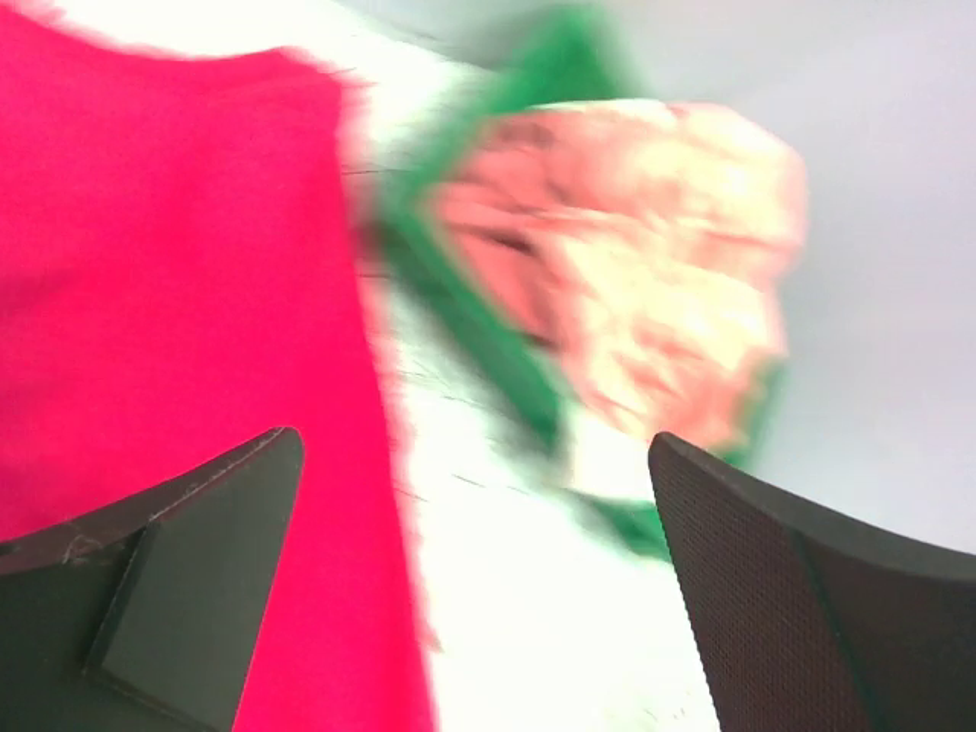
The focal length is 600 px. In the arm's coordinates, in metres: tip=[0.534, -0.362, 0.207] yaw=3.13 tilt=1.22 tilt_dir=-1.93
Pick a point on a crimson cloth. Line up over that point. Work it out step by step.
Crimson cloth: at (180, 313)
Where the gripper would land: (215, 464)
Offset right in the image ≈ -0.023 m
Offset up in the image ≈ 0.067 m
Image right, in the arm's axes = (cos(yaw), sin(yaw)) = (cos(3.13), sin(3.13)) = (-1.000, 0.012)
Image up, in the arm's axes = (-sin(yaw), cos(yaw)) = (-0.012, -1.000)
Move = offset right * image right + offset up * image up = -0.023 * (-1.000, 0.012) + 0.067 * (-0.012, -1.000) = (0.022, -0.067) m
Goal = tip + move = (0.534, -0.362) + (0.022, -0.067) = (0.556, -0.429) m
Length of the move = sqrt(0.022^2 + (-0.067)^2) = 0.071 m
Lined up before moving (within 0.02 m)? 0.071 >= 0.02, so no
